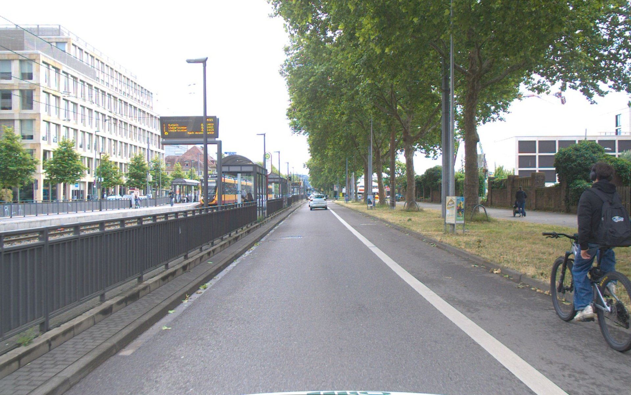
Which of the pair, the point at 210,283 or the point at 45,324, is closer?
the point at 45,324

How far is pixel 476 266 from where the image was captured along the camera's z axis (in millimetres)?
10963

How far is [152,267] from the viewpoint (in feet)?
27.6

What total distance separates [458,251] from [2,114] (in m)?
73.2

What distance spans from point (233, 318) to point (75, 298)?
76.0 inches

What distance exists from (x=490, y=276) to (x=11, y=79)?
7562 cm

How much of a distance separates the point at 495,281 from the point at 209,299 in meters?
4.86

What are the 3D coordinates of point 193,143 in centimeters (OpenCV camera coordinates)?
(-374, -143, 1561)

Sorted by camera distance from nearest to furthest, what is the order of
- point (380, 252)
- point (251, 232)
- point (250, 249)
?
1. point (380, 252)
2. point (250, 249)
3. point (251, 232)

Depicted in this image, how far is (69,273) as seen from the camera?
18.2ft

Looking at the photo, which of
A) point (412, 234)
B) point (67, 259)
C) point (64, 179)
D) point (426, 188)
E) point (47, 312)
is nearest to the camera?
point (47, 312)

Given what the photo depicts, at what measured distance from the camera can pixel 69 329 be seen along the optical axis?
5.25 meters

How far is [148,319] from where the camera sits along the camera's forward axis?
6.22m

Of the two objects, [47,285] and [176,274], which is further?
[176,274]

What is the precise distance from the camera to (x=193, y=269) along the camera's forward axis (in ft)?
33.7

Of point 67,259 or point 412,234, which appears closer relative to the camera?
point 67,259

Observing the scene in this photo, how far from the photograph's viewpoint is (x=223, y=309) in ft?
23.7

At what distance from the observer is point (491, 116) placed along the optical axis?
41.5m

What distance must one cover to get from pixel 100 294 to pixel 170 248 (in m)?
3.02

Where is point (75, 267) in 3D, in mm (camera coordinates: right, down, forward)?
(-2614, 745, 5654)

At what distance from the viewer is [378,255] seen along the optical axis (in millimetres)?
13019

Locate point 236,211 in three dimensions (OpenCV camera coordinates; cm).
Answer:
(-278, 55, 1742)

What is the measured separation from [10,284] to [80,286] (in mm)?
1290
